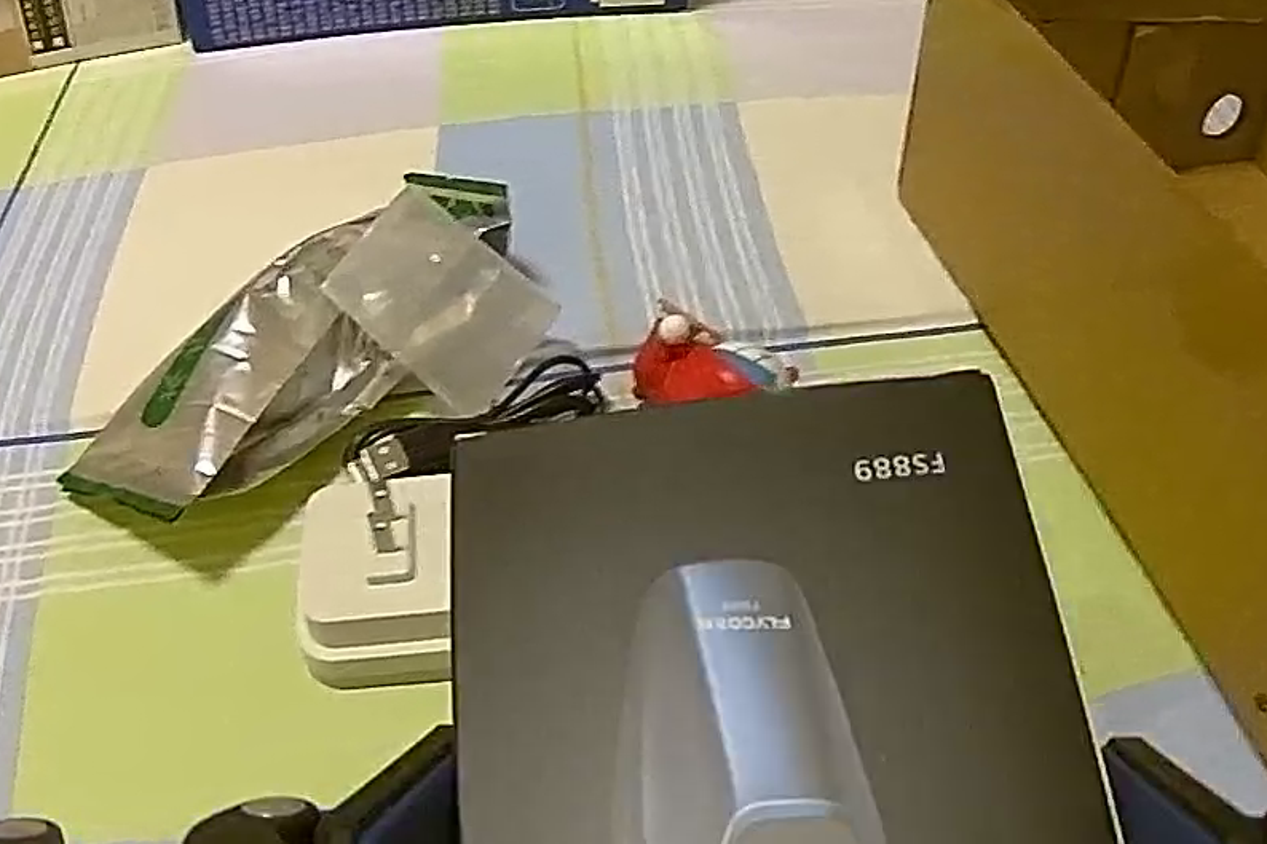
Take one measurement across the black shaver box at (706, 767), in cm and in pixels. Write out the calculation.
Real size ≈ 7.4 cm
Opposite edges: (461, 789), (1090, 734)
Size in pixels = √((1090 − 461)² + (789 − 734)²) = 631 px
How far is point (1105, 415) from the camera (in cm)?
40.2
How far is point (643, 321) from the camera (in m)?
0.460
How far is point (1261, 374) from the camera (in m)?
0.313
